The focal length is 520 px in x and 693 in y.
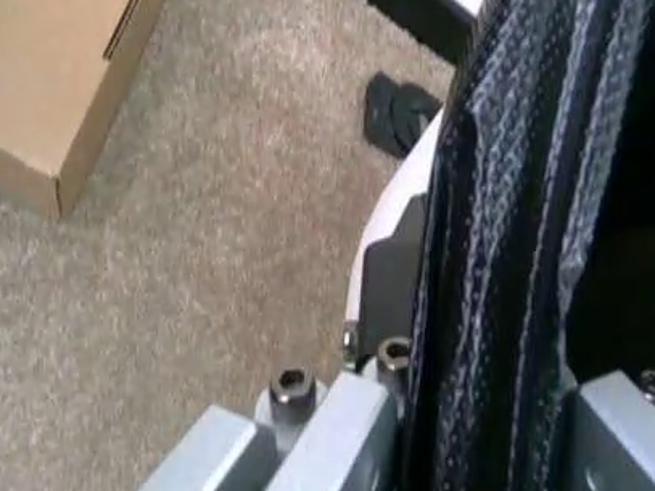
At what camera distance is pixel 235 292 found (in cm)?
38.8

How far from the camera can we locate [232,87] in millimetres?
425

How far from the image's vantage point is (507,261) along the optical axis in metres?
0.074

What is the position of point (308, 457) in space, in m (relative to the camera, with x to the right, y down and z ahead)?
(-0.002, 0.022, 0.075)

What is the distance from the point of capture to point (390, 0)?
0.490m

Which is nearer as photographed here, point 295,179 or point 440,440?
point 440,440

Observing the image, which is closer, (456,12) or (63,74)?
(63,74)

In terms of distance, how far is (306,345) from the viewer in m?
0.397

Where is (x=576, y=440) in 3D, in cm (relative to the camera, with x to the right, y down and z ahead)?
(4.0, 2.4, 8.0)

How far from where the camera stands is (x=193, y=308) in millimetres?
374

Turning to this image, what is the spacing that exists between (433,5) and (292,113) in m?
0.161

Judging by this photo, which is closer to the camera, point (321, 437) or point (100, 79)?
point (321, 437)

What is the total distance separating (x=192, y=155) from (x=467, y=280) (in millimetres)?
349

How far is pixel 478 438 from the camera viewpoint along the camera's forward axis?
7.9 cm

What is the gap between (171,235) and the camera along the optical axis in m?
0.380

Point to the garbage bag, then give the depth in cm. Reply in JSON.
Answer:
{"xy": [523, 243], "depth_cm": 7.4}

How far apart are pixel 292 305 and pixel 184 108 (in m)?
0.137

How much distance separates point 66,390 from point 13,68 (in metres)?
0.143
